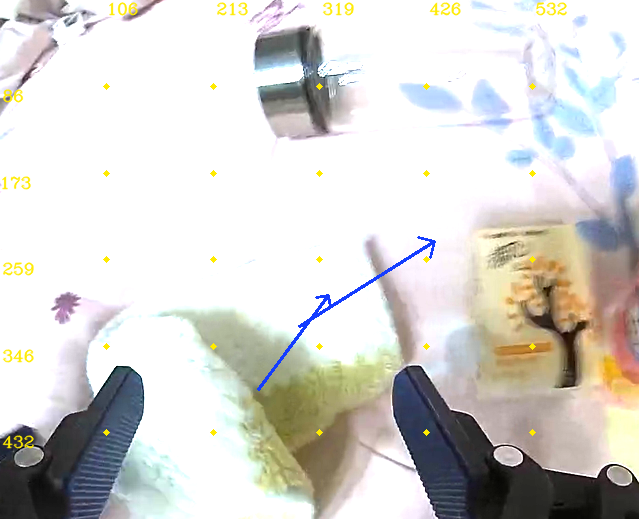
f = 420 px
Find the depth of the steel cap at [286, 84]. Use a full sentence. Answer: The steel cap at [286, 84] has a depth from the camera of 20.9 cm.
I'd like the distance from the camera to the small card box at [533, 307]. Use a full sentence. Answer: The camera sees the small card box at [533, 307] at a depth of 15.8 cm.
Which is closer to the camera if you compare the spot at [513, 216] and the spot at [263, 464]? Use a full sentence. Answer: In the depth comparison of the spot at [513, 216] and the spot at [263, 464], the closer one is the spot at [263, 464].
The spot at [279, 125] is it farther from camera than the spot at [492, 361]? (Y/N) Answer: Y
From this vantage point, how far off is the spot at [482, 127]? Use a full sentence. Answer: The spot at [482, 127] appears at a camera distance of 23.2 cm.
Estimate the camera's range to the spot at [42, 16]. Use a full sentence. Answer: Looking through the camera, the spot at [42, 16] is about 38.5 cm away.
